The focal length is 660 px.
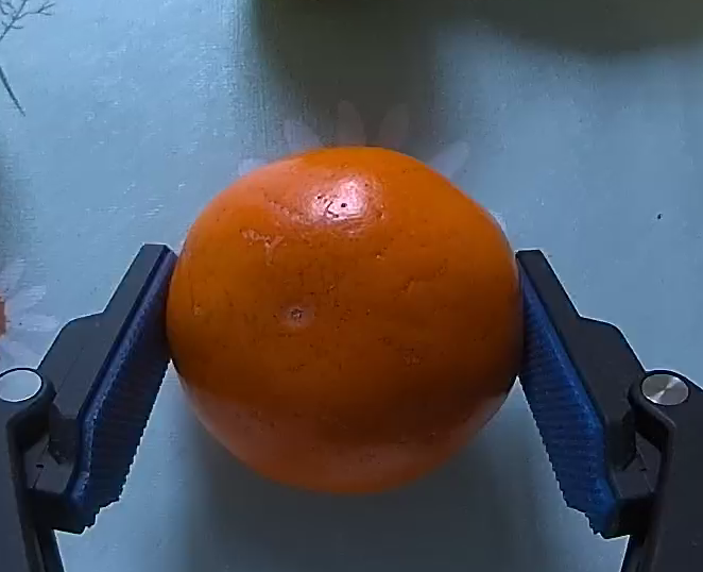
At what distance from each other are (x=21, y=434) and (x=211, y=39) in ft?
0.393

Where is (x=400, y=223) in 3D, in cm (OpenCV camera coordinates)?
(0.7, -0.9, 9.7)

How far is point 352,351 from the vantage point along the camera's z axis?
0.092m

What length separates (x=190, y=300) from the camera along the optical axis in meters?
0.101

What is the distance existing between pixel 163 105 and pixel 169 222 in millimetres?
31

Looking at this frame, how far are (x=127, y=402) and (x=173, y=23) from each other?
4.40 inches

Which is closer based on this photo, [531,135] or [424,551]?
[424,551]

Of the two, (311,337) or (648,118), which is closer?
(311,337)

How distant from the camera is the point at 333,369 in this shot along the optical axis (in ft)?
0.303

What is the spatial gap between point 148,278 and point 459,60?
104 mm

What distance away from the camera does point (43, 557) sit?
6.0 cm

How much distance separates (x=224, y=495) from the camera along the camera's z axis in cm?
13.0

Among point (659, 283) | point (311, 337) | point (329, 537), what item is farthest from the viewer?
point (659, 283)

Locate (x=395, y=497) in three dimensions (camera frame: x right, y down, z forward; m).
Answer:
(0.009, 0.045, 0.134)

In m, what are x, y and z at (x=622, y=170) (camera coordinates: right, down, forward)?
(0.072, -0.027, 0.161)

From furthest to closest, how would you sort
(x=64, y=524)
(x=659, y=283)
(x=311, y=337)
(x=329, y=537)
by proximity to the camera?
(x=659, y=283) > (x=329, y=537) > (x=311, y=337) > (x=64, y=524)

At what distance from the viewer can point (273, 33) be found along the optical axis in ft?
0.531

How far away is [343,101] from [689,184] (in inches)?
3.84

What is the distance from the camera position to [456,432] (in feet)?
0.340

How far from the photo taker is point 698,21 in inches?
7.08

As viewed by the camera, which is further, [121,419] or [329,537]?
[329,537]

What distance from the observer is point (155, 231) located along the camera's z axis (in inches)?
5.67

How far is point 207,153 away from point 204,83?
0.020m
